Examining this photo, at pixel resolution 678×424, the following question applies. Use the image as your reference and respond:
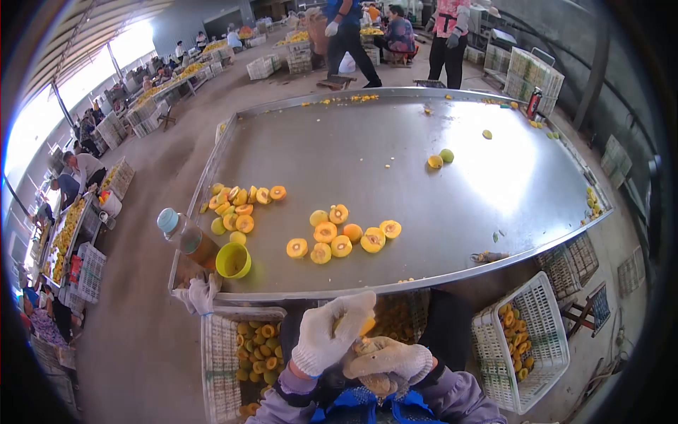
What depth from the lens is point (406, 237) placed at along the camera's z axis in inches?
24.08

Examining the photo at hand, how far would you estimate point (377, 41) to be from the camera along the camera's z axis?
236.8 centimetres

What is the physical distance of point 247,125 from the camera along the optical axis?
110.8cm

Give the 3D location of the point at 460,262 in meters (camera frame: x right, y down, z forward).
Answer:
(0.376, 0.153, 0.545)

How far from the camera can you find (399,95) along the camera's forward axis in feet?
3.709

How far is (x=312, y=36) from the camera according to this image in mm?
2276

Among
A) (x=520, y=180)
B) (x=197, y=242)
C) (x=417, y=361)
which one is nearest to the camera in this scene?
(x=417, y=361)

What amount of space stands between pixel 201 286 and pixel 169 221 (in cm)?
21.8

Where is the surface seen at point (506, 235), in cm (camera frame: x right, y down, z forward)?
(60.0, 8.8, 56.3)

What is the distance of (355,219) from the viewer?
0.669 metres

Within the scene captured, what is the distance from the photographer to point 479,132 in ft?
2.950

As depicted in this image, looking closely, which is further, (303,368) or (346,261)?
(346,261)

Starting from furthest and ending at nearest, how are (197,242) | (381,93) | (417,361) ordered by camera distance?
(381,93), (197,242), (417,361)

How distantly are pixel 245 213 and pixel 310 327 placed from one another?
558mm

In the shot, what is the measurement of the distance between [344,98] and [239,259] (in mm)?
1021

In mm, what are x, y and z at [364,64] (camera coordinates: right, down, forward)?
(323, -1488, 1834)

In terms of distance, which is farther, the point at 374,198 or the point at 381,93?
the point at 381,93

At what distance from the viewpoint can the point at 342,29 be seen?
1.437m

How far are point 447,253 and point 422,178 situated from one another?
0.303 metres

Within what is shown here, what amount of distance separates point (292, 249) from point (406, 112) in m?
0.909

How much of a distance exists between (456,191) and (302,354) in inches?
28.06

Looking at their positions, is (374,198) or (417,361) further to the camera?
(374,198)

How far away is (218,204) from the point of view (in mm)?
727
